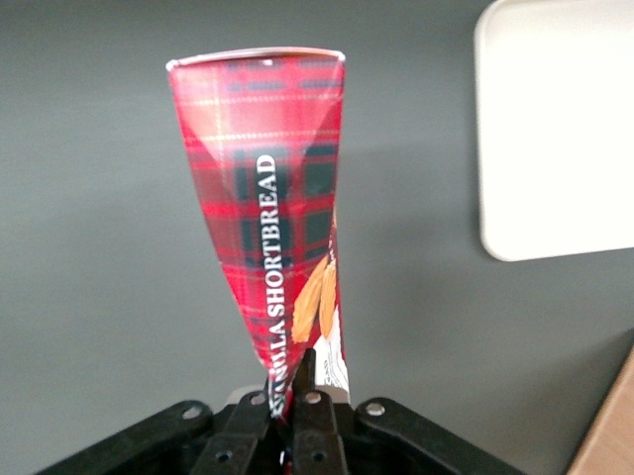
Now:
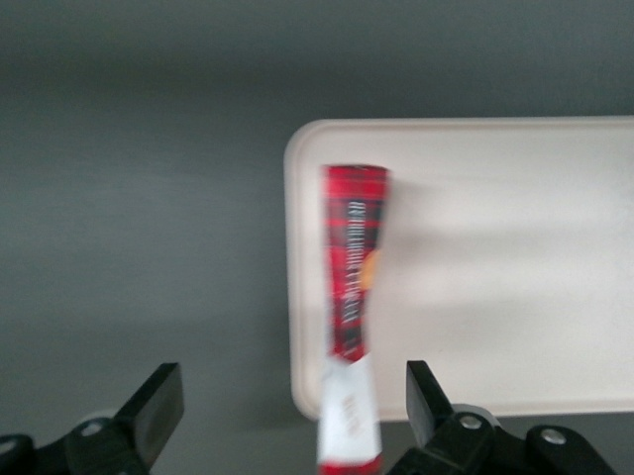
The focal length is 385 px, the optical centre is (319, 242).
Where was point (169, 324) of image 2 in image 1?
[382, 188]
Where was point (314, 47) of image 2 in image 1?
out of view
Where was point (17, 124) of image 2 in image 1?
[256, 26]
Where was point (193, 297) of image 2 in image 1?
[402, 163]
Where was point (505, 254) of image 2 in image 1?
out of view
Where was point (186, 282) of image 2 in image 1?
[396, 151]
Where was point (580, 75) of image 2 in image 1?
out of view
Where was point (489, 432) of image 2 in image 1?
on the gripper
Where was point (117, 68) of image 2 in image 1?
out of view
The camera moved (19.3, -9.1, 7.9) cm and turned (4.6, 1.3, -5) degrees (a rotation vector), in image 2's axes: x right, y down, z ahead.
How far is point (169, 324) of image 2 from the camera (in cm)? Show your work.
Same point in image 1: (382, 188)
Lens distortion: small
With the camera's turn undone = (382, 188) rotated by (-4.6, -1.3, 5) degrees = (376, 225)
Disparity in x = 376 - 169 = 207 px
Pixels from centre = 376 - 319 = 57 px
Depth = (focal length · move right - pixels from centre · move ahead) / disparity = (385 · 19.3 - 57 · 7.9) / 207 = (7430.5 - 450.3) / 207 = 6980.2 / 207 = 33.7 cm
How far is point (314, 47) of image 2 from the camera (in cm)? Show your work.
Same point in image 1: out of view, so can't triangulate
Depth ≈ 31.2 cm
